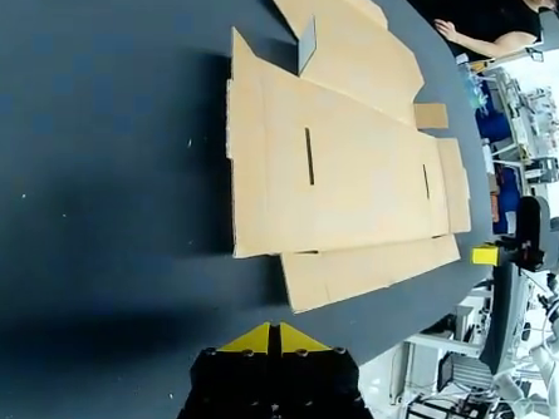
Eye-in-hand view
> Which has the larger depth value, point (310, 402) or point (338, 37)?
Point (338, 37)
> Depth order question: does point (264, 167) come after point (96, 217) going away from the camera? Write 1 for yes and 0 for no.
1
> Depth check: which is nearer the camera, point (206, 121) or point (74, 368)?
Point (74, 368)
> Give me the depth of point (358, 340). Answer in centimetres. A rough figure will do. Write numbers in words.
Twenty centimetres
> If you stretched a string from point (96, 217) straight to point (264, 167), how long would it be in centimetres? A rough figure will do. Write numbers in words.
Ten centimetres
